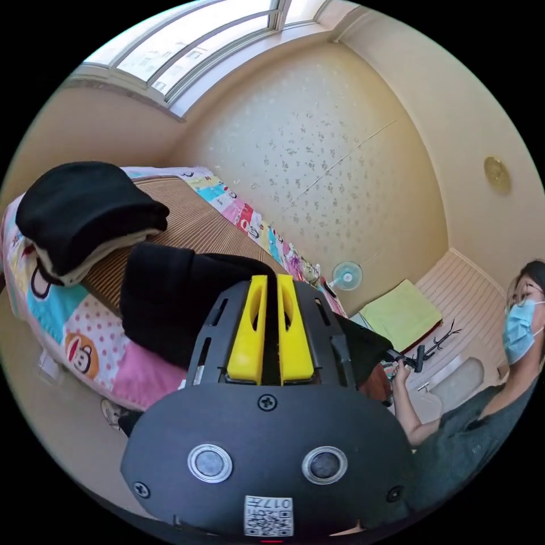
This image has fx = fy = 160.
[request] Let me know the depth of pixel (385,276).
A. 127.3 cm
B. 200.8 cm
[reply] B.
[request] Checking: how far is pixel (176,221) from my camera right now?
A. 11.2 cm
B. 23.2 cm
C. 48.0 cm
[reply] C.
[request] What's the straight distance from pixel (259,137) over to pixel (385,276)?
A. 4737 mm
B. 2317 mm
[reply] B.
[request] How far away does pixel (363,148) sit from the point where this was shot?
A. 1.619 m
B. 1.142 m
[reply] B.
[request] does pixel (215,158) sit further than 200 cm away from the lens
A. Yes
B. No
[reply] B.
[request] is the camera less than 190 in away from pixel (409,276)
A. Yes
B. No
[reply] A.
